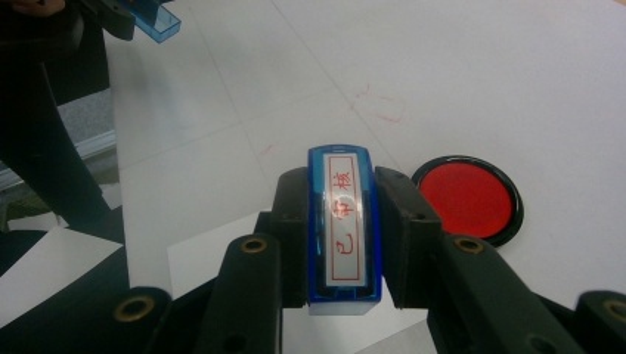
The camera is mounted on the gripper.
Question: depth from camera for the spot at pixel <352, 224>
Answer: Approximately 0.081 m.

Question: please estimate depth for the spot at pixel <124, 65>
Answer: Approximately 0.341 m.

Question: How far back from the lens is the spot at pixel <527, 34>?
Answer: Approximately 0.307 m.

